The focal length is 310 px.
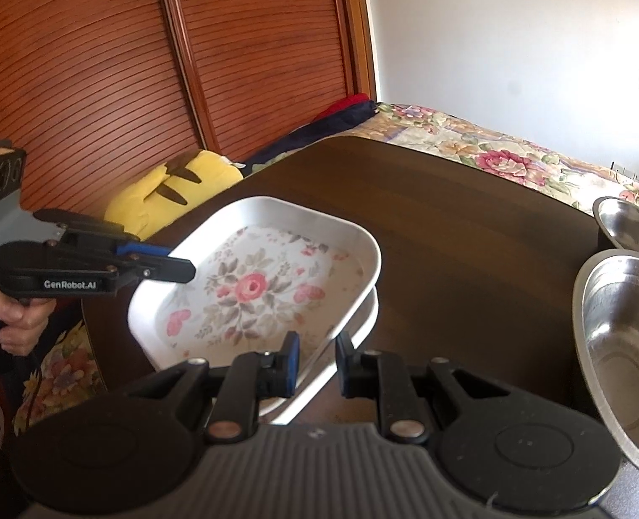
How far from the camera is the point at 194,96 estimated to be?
2.463 ft

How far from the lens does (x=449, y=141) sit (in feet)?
3.41

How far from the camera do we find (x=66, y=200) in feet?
2.03

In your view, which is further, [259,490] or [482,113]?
[482,113]

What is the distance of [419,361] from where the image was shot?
190 mm

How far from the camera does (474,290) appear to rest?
0.23 m

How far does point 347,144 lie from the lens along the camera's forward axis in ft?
1.53

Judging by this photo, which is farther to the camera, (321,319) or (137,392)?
(321,319)

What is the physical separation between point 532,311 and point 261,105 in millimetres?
985

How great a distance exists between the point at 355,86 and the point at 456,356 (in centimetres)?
127.6

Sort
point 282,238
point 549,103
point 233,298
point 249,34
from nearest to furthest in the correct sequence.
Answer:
1. point 233,298
2. point 282,238
3. point 249,34
4. point 549,103

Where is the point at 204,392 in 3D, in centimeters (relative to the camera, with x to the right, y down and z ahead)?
(-3.2, 3.7, 7.7)

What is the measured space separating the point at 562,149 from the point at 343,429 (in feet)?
6.89

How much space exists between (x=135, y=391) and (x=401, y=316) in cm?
18.7

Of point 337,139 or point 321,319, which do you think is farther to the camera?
point 337,139

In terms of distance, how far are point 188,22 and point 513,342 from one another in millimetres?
986

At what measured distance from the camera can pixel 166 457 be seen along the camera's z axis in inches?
1.79

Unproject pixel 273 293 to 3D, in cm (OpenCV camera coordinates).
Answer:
(-2.6, 1.9, 17.5)

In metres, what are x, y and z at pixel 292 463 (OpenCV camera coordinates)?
(-0.005, 0.038, 0.049)

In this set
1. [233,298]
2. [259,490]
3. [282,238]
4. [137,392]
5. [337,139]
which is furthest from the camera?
[337,139]

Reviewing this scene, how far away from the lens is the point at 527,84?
4.288ft

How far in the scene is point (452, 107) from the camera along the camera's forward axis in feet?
5.79

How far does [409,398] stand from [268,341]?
102mm
